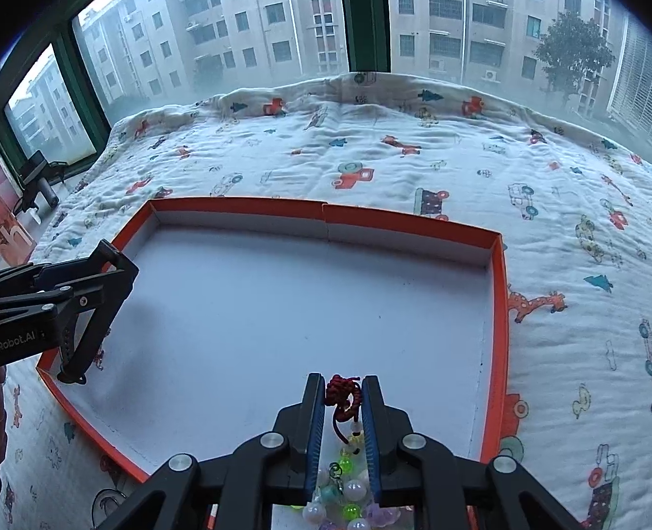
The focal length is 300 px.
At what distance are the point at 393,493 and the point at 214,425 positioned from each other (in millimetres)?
116

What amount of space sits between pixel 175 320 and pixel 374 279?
13.8 centimetres

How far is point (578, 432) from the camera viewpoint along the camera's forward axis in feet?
0.326

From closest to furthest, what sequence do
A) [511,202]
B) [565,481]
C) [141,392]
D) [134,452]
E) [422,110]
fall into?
[565,481] → [134,452] → [141,392] → [511,202] → [422,110]

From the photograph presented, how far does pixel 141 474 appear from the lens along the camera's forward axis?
0.098 meters

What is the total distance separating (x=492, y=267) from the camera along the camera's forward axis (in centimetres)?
16.3

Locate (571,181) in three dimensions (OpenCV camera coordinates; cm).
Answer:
(25.8, -10.1, 23.1)

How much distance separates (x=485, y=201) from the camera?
225mm

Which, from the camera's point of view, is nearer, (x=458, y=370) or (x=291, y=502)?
(x=291, y=502)

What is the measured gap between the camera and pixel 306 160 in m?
0.292

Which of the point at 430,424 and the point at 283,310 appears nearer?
the point at 430,424

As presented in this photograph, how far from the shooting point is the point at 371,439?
0.072 meters

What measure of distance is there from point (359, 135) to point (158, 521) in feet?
1.128

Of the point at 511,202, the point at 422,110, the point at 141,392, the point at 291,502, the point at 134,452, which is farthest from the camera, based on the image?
the point at 422,110

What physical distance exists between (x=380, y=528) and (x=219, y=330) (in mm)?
143

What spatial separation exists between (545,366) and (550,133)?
33.9 cm

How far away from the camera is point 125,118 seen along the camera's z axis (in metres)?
0.465

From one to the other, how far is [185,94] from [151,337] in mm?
480

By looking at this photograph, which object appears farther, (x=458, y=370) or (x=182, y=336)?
(x=182, y=336)

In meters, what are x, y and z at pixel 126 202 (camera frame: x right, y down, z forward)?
(-0.254, -0.088, 0.317)

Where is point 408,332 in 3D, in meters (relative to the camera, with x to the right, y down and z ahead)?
(0.045, 0.036, 0.157)

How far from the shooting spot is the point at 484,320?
153mm

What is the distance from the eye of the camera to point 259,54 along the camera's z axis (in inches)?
14.90
